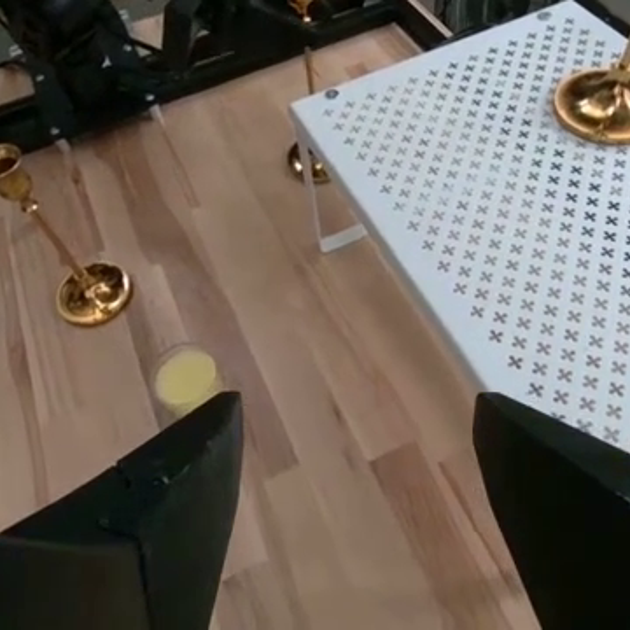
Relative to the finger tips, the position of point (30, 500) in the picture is lower.
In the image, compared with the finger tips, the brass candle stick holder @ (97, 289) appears higher.
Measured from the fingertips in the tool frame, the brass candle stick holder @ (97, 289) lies 203 millimeters to the left, 97 millimeters down and 383 millimeters forward.
